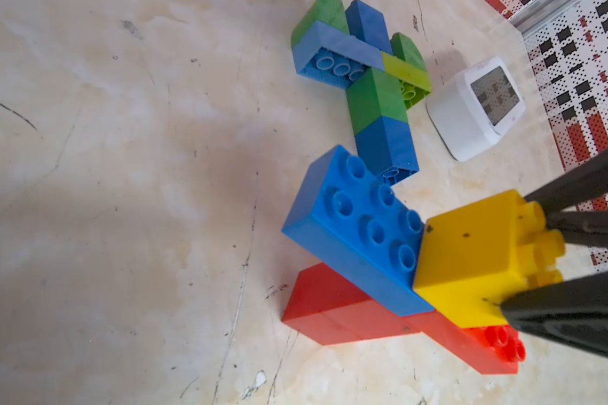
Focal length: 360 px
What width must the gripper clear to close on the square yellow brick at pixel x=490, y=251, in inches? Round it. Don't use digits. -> Two inches.
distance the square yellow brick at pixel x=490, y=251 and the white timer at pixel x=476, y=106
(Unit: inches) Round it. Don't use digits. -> Eleven inches.
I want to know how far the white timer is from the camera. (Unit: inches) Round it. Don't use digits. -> Fourteen inches.
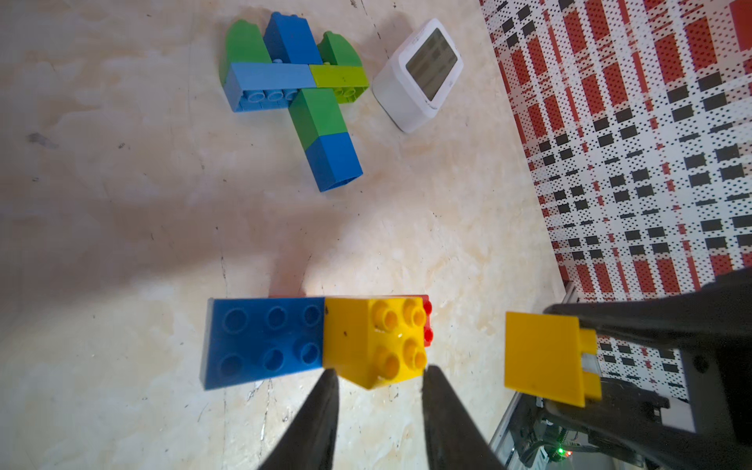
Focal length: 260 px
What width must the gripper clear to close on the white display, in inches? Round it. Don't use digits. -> Three inches.
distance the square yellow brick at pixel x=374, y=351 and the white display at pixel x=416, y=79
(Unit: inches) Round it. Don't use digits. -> Eleven inches.
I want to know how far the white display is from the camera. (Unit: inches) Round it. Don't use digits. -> Twelve inches.
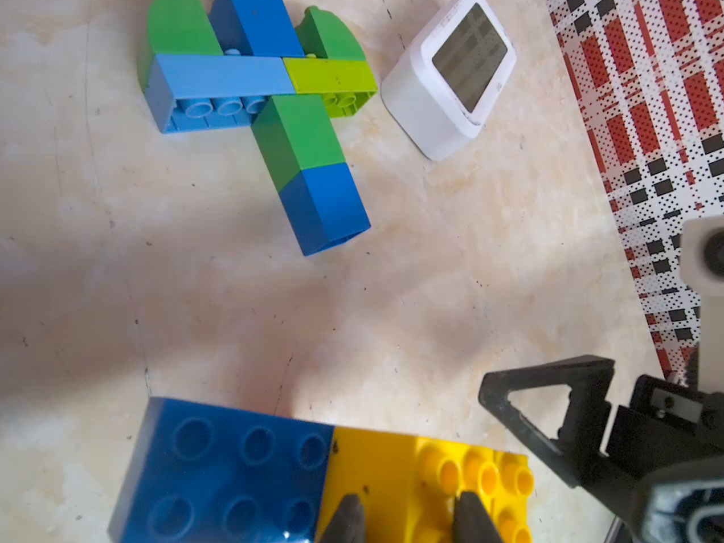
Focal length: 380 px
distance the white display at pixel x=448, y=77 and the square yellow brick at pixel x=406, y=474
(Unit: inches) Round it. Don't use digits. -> Eleven inches.
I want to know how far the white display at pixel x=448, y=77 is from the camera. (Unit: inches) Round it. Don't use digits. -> Eleven inches.
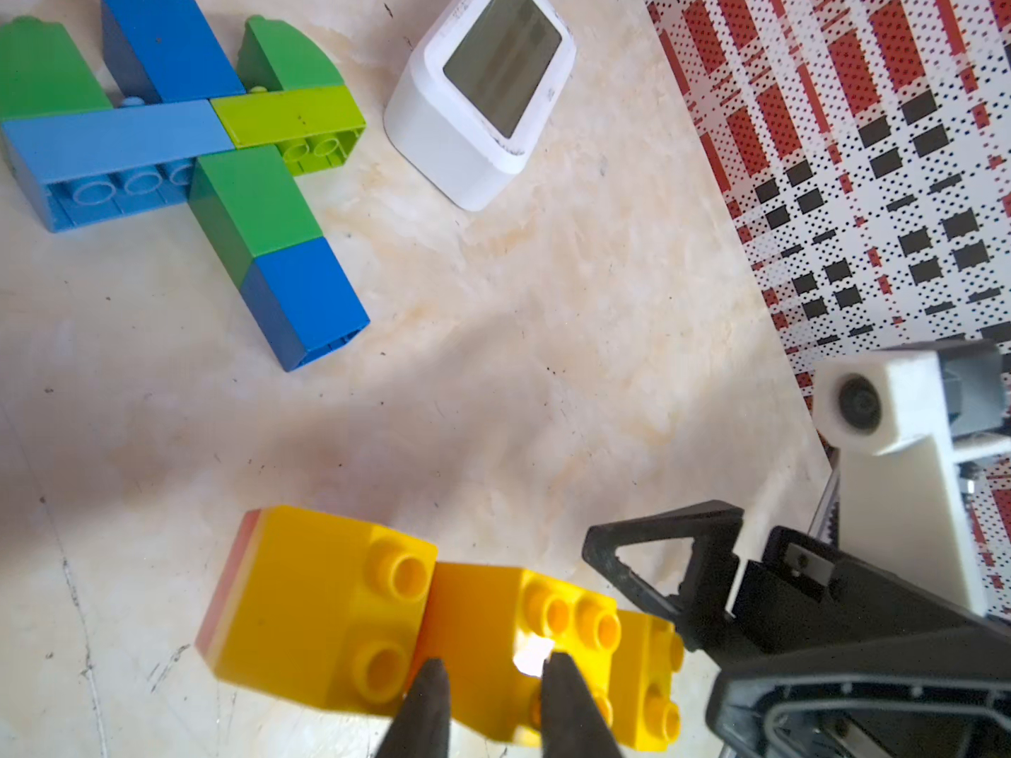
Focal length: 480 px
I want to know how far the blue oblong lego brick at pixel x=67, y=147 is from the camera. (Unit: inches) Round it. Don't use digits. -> Six inches.
